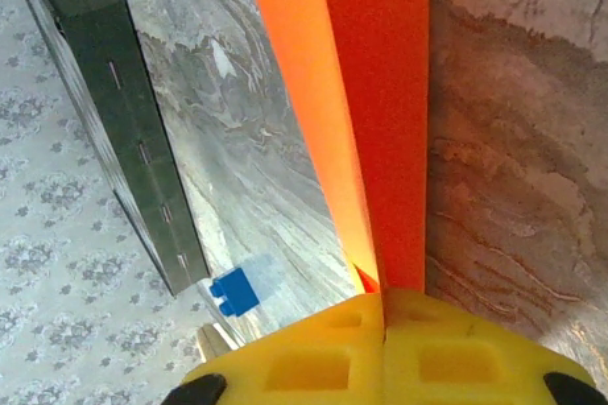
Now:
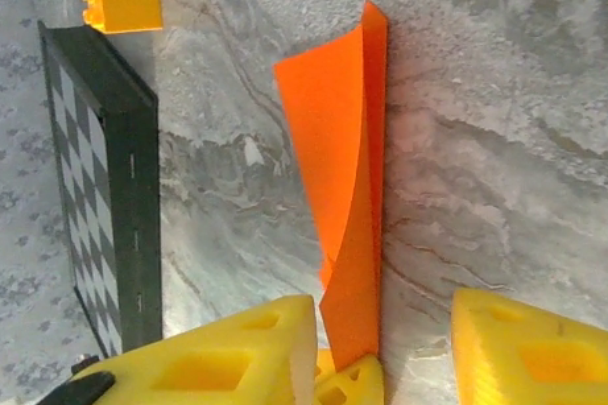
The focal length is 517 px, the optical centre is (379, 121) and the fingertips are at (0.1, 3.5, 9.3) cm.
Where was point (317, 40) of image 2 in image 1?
out of view
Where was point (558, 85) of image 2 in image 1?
out of view
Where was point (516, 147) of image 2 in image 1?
out of view
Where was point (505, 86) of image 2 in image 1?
out of view
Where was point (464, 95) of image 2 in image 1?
out of view
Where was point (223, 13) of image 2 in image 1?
out of view
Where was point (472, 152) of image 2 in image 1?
[521, 77]
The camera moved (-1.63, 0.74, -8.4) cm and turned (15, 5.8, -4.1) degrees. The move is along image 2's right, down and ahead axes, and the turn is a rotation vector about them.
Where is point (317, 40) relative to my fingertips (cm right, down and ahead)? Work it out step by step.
Match in image 1: out of view, so can't triangulate
Depth ≈ 22.9 cm
Right of the camera = (x − centre x) × depth / focal length = (317 − 379) × 22.9 / 517 = -2.7 cm
Down from the camera = (y − centre y) × depth / focal length = (40 − 121) × 22.9 / 517 = -3.6 cm
Offset = (right, down, depth) − fingertips = (-2.7, -3.6, 22.9) − (0.1, 3.5, 9.3) = (-2.8, -7.1, 13.6) cm
Between the fingers? no
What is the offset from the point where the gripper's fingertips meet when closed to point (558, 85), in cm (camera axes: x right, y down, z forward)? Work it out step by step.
Match in image 1: out of view, so can't triangulate
Depth ≈ 14.7 cm
Right of the camera = (x − centre x) × depth / focal length = (558 − 379) × 14.7 / 517 = 5.1 cm
Down from the camera = (y − centre y) × depth / focal length = (85 − 121) × 14.7 / 517 = -1.0 cm
Offset = (right, down, depth) − fingertips = (5.1, -1.0, 14.7) − (0.1, 3.5, 9.3) = (5.0, -4.5, 5.4) cm
Between the fingers? no
